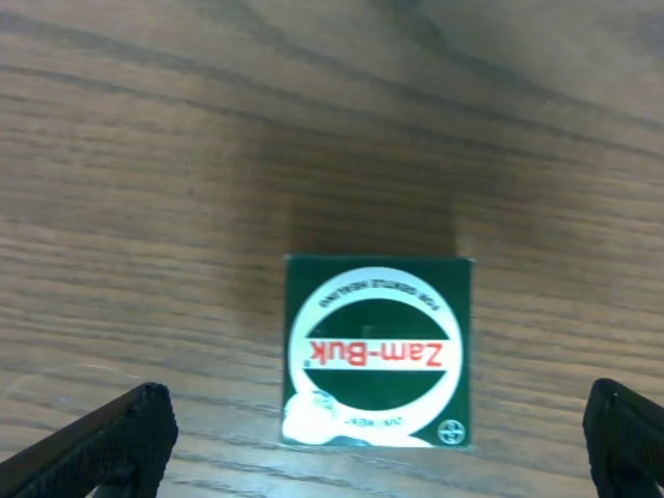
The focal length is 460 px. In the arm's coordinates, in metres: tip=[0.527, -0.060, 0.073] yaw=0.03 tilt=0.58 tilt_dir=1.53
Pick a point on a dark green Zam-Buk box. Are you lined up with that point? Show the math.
Dark green Zam-Buk box: pixel (375, 371)
Going straight down, the gripper lands at: (357, 370)
Gap right in the image ≈ 0.006 m
Gap up in the image ≈ 0.000 m
Image right, in the arm's axes = (cos(yaw), sin(yaw)) = (cos(0.03), sin(0.03)) = (1.000, 0.030)
Image up, in the arm's axes = (-sin(yaw), cos(yaw)) = (-0.030, 1.000)
Move = gap right × image right + gap up × image up = 0.006 × (1.000, 0.030) + 0.000 × (-0.030, 1.000) = (0.006, 0.000) m
Goal = tip + move = (0.527, -0.060) + (0.006, 0.000) = (0.533, -0.060) m
Distance to move = √(0.006² + 0.000²) = 0.006 m
Lined up (within 0.02 m)? 0.006 < 0.02, so yes
